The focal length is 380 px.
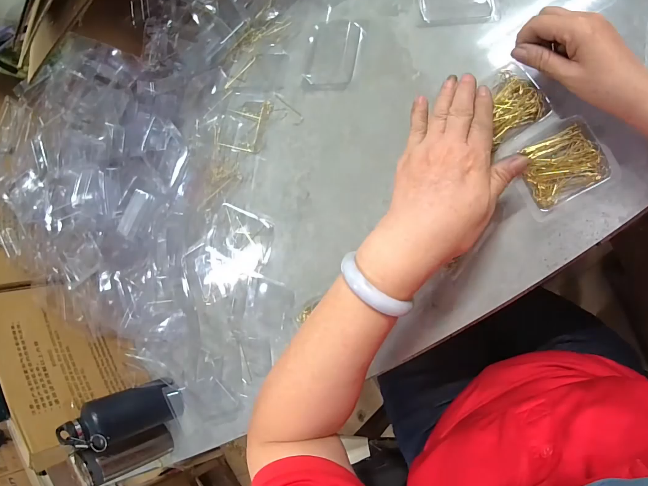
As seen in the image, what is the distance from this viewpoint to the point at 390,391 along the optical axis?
51.2cm

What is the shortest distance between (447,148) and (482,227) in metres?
0.066

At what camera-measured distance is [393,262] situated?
25.6 cm

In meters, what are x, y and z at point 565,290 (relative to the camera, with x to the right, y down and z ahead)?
(0.642, 0.114, 0.851)

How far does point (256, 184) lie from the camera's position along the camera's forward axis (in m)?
0.450

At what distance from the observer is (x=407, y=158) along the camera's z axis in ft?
0.944

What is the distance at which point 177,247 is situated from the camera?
0.519 meters

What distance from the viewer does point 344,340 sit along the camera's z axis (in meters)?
0.263

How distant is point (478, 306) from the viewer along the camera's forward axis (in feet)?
1.044

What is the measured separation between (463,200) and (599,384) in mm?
200

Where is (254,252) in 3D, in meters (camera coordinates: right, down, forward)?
(-0.083, 0.010, 0.452)

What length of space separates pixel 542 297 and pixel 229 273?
445 mm

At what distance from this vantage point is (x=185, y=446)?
0.554 metres

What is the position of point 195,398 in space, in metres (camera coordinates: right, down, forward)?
(-0.200, 0.234, 0.522)

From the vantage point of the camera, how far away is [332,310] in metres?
0.274
